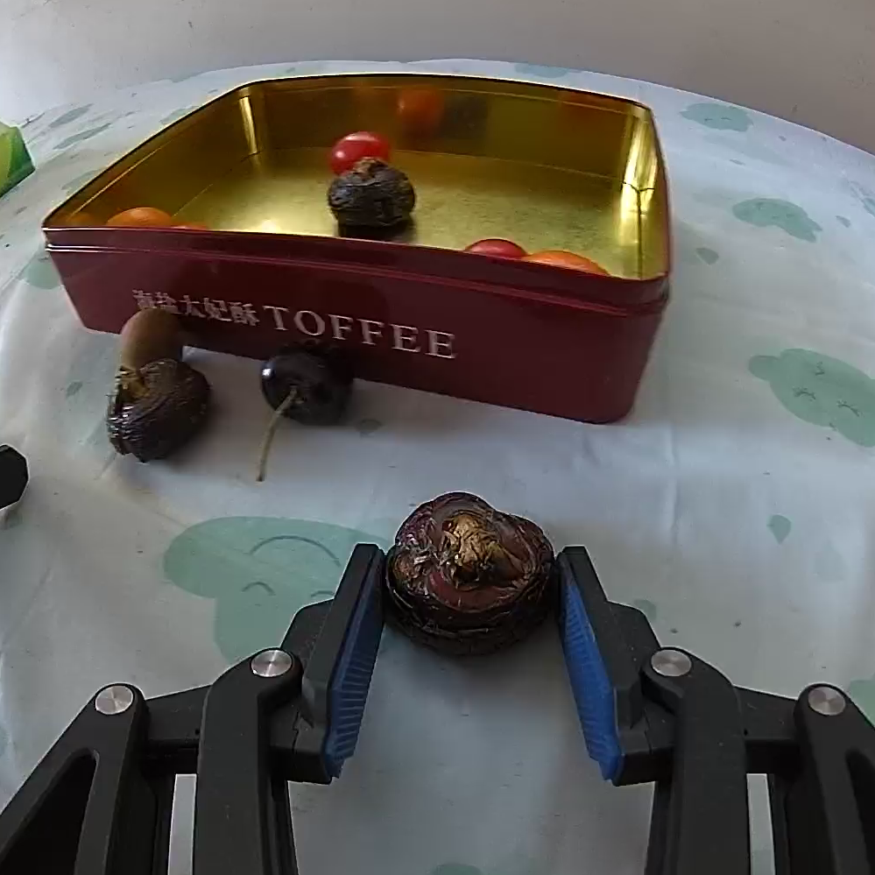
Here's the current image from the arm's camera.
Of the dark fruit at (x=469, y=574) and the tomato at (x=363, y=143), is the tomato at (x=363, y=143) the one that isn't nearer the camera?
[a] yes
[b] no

a

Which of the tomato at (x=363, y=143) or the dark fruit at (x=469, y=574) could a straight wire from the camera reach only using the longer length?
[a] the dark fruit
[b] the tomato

b

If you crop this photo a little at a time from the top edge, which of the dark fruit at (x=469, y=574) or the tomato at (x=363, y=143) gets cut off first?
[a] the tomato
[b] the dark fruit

a

